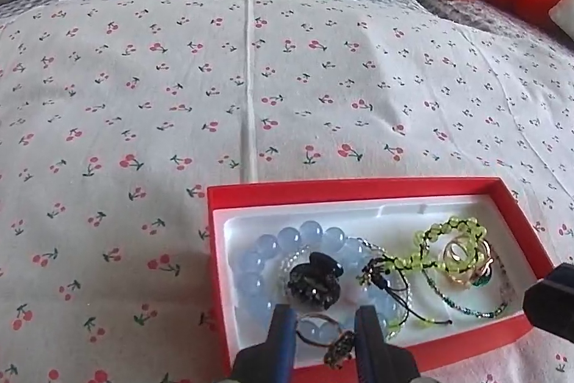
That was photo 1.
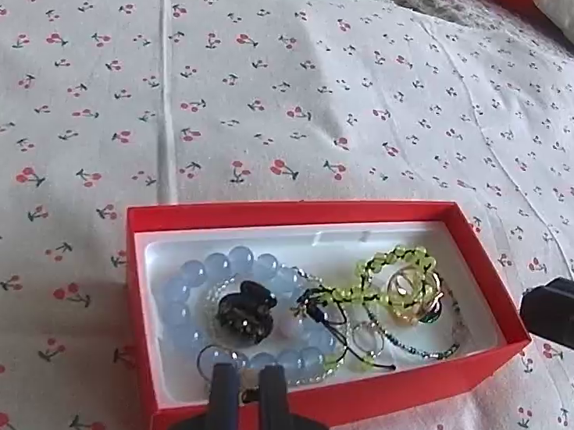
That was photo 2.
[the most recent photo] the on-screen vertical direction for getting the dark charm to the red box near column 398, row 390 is down
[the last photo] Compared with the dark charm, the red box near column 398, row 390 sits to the right in the photo.
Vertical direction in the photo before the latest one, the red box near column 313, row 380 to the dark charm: up.
